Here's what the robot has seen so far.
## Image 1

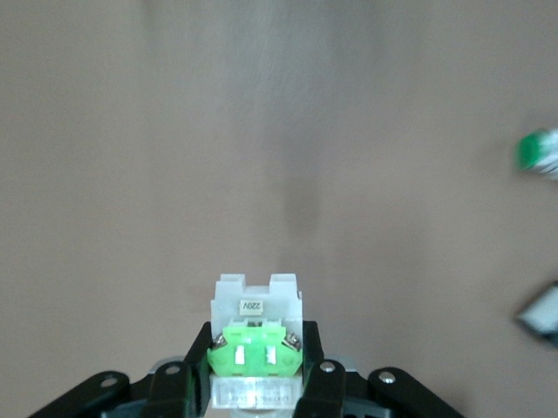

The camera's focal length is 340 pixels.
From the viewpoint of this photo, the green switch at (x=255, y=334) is 0.129m away.
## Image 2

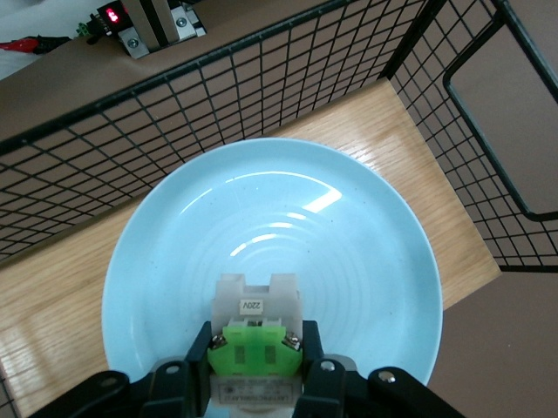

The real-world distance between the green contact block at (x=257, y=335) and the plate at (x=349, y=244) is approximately 0.103m.
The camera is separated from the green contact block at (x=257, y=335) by 0.126m.
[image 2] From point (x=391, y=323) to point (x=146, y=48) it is 0.388m.
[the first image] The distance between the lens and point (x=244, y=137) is 0.264m.
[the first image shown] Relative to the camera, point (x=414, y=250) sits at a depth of 0.271m.
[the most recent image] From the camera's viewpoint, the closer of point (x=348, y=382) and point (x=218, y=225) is point (x=348, y=382).
